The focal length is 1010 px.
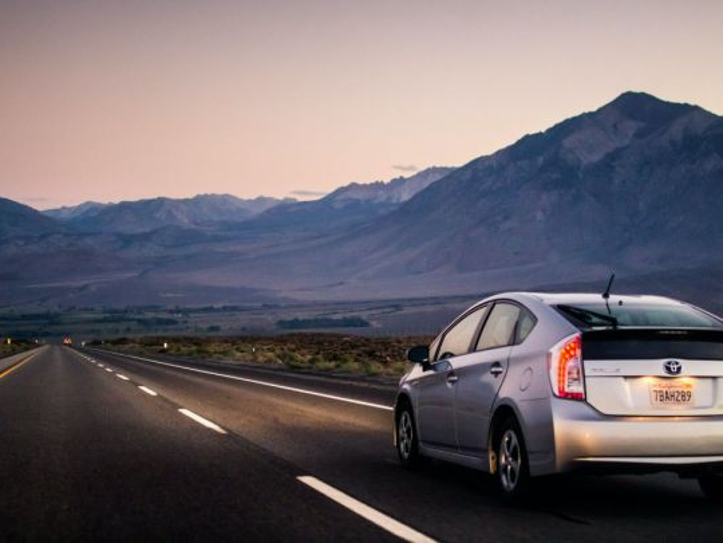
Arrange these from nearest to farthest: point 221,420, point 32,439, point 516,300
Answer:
1. point 516,300
2. point 32,439
3. point 221,420

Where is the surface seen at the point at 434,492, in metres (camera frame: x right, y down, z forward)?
(0.61, 1.86, 8.48)

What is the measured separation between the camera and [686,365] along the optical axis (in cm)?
743

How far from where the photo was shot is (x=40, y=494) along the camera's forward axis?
8009 mm

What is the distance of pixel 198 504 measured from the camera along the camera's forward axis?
7598 mm

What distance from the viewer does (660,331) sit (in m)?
7.48

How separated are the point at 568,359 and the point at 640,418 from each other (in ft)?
2.13

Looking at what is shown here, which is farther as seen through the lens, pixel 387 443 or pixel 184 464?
pixel 387 443

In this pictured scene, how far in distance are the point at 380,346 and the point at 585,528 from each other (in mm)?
47694

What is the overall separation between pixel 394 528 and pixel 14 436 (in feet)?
22.9

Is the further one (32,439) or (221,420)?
(221,420)

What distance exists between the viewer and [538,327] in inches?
310

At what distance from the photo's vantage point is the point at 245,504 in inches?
299

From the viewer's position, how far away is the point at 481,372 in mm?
8438

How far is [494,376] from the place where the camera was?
26.8ft

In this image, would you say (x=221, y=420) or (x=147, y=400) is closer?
(x=221, y=420)

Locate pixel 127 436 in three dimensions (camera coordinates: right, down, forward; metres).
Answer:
(-2.87, 2.02, 12.24)

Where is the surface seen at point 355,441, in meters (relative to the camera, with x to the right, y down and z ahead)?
(-0.07, 2.03, 12.00)

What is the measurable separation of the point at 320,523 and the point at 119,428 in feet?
22.6

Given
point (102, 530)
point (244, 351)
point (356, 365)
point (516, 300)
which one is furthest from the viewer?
point (244, 351)

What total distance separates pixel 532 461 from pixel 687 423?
1140 mm

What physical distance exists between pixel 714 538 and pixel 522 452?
146 cm

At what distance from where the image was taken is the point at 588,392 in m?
7.30
